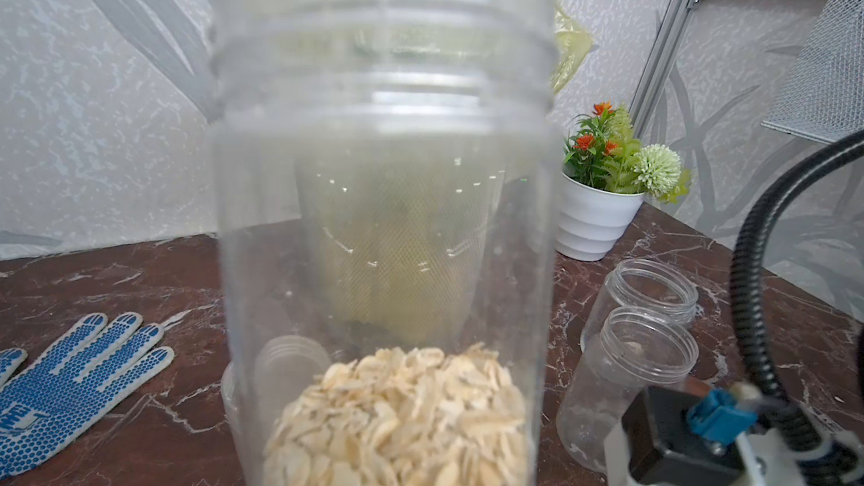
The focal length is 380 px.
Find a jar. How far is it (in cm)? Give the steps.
Position in the image: (642, 350)
Endpoints: (569, 452), (671, 319)
Span in pixels = sqrt((671 - 569)^2 + (452 - 319)^2) = 168 px
Physical span: about 13.9 cm
Depth = focal length * physical span / span in pixels = 380 * 13.9 / 168 = 31.4 cm
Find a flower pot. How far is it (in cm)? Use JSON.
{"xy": [596, 212], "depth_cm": 54.0}
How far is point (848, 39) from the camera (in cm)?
52.6
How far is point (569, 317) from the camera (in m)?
0.495
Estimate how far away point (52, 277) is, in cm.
47.6
